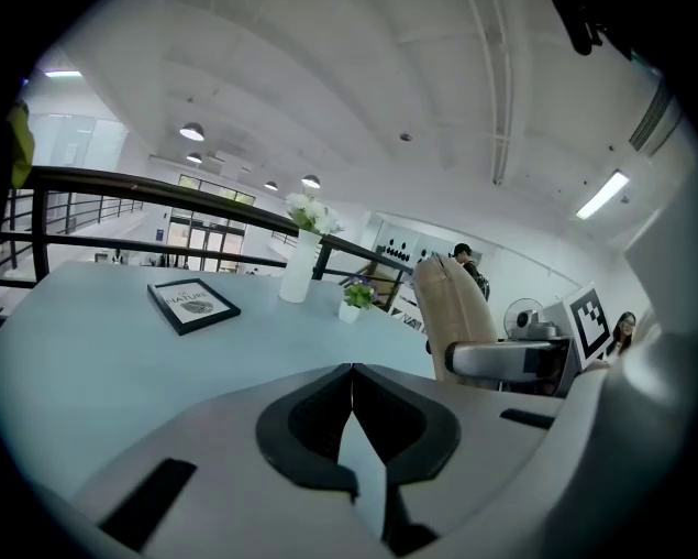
- What's the z-distance of the spot at 223,324 from the camera? Tell me briefly.
- The spot at 223,324 sits about 0.3 m away.
- What is the depth value of the spot at 265,248? Tell me briefly.
- About 5.4 m.
- Relative to the camera, is the spot at 234,226 nearer than the spot at 363,184?
- no
